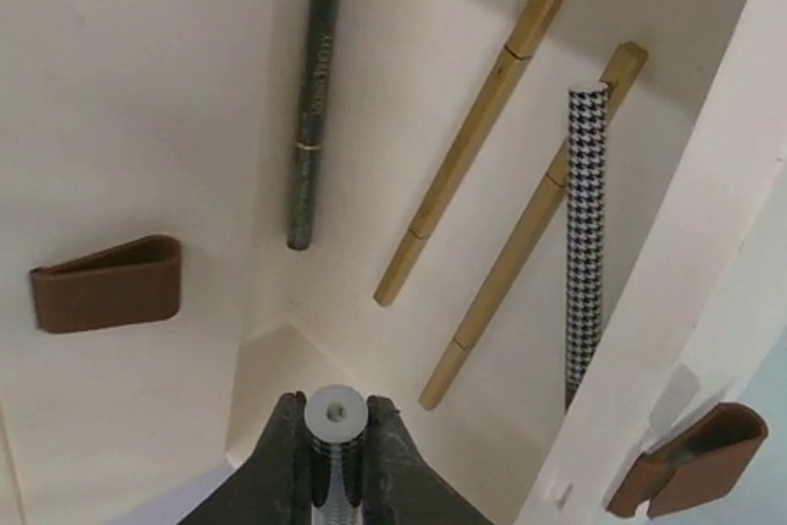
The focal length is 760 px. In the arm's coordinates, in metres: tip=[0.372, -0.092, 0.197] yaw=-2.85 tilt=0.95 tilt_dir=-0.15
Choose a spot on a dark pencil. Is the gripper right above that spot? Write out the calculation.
Dark pencil: pixel (307, 127)
Spot straight below the gripper: (629, 269)
Error right in the picture ~ -0.129 m
Error up in the picture ~ 0.012 m
Picture right, in the arm's axes = (cos(yaw), sin(yaw)) = (cos(-2.85), sin(-2.85)) = (-0.958, -0.287)
Picture up, in the arm's axes = (-sin(yaw), cos(yaw)) = (0.287, -0.958)
Move = error right * picture right + error up * picture up = -0.129 * (-0.958, -0.287) + 0.012 * (0.287, -0.958) = (0.127, 0.026) m
Goal = tip + move = (0.372, -0.092) + (0.127, 0.026) = (0.499, -0.066) m
Length of the move = sqrt(0.127**2 + 0.026**2) = 0.130 m
Lined up (within 0.02 m)? 0.130 >= 0.02, so no
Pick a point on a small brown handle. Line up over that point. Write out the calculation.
Small brown handle: pixel (115, 288)
Spot straight below the gripper: (629, 269)
Error right in the picture ~ -0.070 m
Error up in the picture ~ 0.002 m
Picture right, in the arm's axes = (cos(yaw), sin(yaw)) = (cos(-2.85), sin(-2.85)) = (-0.958, -0.287)
Picture up, in the arm's axes = (-sin(yaw), cos(yaw)) = (0.287, -0.958)
Move = error right * picture right + error up * picture up = -0.070 * (-0.958, -0.287) + 0.002 * (0.287, -0.958) = (0.068, 0.018) m
Goal = tip + move = (0.372, -0.092) + (0.068, 0.018) = (0.440, -0.074) m
Length of the move = sqrt(0.068**2 + 0.018**2) = 0.070 m
Lined up already (within 0.02 m)? 0.070 >= 0.02, so no
